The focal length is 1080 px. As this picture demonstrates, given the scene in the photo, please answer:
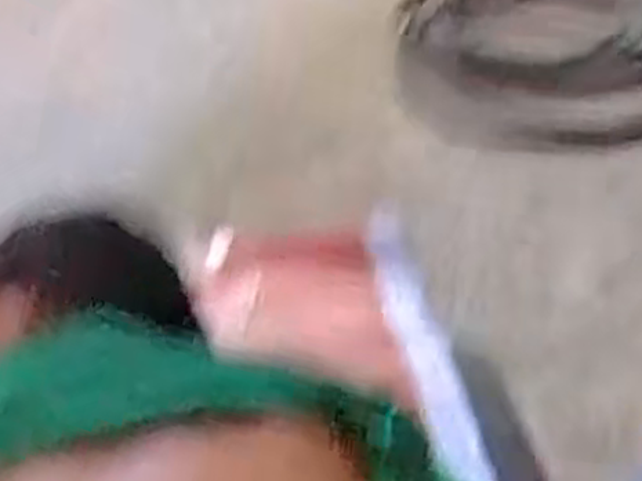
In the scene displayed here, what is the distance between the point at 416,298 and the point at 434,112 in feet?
1.490

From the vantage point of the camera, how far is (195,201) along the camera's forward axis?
1.687 meters

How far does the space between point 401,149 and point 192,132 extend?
322mm

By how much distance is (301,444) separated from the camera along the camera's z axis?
0.682 meters

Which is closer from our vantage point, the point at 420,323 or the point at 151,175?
the point at 420,323

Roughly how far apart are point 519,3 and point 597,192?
0.415 m

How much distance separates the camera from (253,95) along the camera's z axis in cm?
155.6

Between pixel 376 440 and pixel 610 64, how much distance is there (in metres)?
1.100

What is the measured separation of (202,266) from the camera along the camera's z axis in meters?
1.138

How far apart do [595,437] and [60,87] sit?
3.258ft

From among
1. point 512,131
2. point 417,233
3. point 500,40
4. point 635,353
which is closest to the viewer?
point 635,353

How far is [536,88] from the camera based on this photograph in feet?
5.106

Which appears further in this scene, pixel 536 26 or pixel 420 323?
pixel 536 26

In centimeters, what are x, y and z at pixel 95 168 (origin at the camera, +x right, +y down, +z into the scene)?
(-35.3, -11.3, 167.5)

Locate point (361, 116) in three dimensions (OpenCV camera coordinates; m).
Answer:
(0.056, -0.175, 1.517)

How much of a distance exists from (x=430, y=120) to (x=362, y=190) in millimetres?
188

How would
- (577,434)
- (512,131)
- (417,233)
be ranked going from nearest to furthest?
(577,434), (417,233), (512,131)

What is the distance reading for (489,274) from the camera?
1205 millimetres

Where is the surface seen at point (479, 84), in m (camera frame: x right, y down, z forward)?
(0.223, -0.219, 1.516)

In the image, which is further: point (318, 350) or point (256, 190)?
point (256, 190)

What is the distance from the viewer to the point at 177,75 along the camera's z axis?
1563 mm

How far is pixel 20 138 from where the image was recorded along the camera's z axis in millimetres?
1663

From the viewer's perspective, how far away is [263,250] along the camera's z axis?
114.0cm
